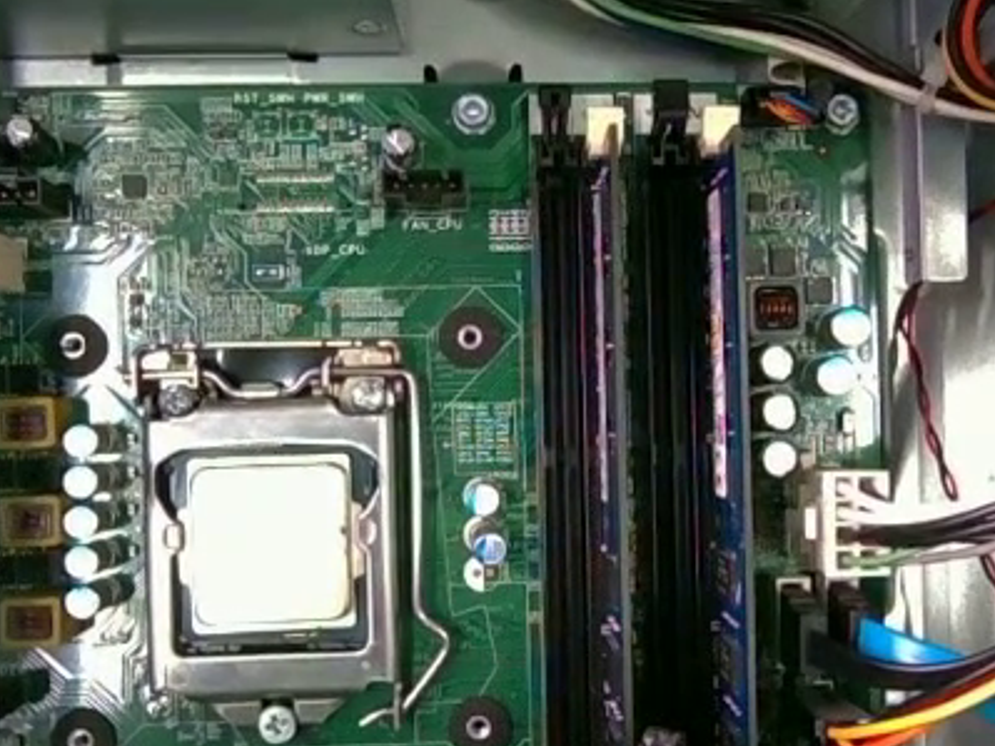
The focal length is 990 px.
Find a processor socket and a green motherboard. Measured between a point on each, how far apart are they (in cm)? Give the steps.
Processor socket: pixel (270, 542), depth ≈ 18.4 cm
Green motherboard: pixel (270, 173), depth ≈ 19.0 cm
Offset in the image plane ≈ 7.0 cm
Depth offset = 19.0 - 18.4 = 0.6 cm
Distance = √(offset in the image plane² + depth offset²) = √(7.0² + 0.6²) = 7.0 cm
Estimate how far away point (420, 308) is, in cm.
19.1
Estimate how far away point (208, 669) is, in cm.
18.4
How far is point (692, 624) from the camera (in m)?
0.189
